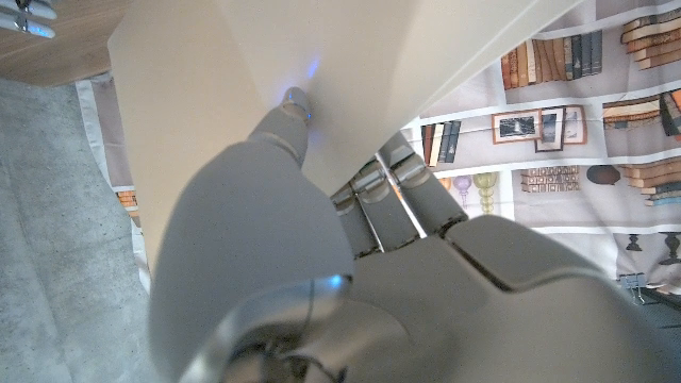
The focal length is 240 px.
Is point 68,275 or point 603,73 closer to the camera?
point 603,73

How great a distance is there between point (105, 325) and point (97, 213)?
0.374m

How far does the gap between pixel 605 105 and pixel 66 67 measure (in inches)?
58.30

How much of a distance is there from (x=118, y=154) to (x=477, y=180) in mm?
1144

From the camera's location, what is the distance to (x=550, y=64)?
58.9 cm

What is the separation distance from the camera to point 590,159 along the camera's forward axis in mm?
598

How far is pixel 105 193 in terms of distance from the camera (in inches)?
36.12

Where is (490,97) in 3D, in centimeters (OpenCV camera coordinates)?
(40.3, -24.0, 61.7)

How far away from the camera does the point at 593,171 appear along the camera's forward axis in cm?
60.1

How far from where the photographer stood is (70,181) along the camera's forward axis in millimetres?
818

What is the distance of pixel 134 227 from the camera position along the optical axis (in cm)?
86.3

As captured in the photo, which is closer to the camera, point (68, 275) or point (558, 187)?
point (558, 187)

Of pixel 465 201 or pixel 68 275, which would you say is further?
pixel 68 275

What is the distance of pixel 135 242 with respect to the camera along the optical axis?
87.3 centimetres

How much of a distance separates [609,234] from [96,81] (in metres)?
1.575

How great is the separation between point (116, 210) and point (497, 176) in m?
1.348

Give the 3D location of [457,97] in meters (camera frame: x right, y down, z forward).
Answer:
(0.324, -0.246, 0.631)

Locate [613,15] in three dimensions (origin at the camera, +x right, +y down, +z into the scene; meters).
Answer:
(0.632, -0.381, 0.539)

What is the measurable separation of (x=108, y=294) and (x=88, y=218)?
0.866 feet

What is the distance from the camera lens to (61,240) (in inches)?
30.39

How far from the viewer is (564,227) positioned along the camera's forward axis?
0.628 metres
